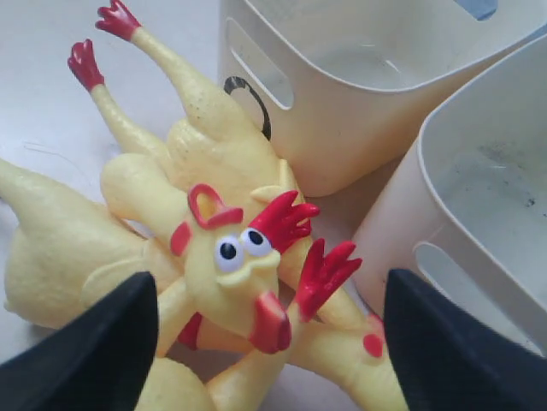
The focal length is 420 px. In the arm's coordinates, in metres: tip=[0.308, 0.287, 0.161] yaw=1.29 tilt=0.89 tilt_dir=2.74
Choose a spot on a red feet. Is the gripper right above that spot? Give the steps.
Red feet: pixel (82, 63)
Where the gripper would land: (251, 330)
Offset right in the picture ≈ -0.121 m
Offset up in the picture ≈ 0.203 m
Picture right, in the arm's axes = (cos(yaw), sin(yaw)) = (cos(1.29), sin(1.29)) = (0.277, 0.961)
Picture up, in the arm's axes = (-sin(yaw), cos(yaw)) = (-0.961, 0.277)
Move = offset right · picture right + offset up · picture up = -0.121 · (0.277, 0.961) + 0.203 · (-0.961, 0.277) = (-0.229, -0.060) m
New position = tip + move = (0.308, 0.287) + (-0.229, -0.060) = (0.079, 0.227) m
Length of the move = √((-0.229)² + (-0.060)²) = 0.237 m
Lined up (within 0.02 m)? 0.237 ≥ 0.02, so no
